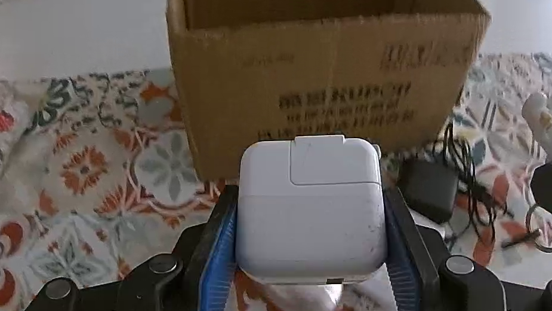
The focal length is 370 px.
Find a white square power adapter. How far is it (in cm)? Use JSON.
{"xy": [310, 209], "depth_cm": 10.1}
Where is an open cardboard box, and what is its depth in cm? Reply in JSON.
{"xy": [321, 55], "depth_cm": 22.9}
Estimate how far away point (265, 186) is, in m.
0.10
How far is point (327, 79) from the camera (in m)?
0.24
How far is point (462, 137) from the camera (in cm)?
36.6
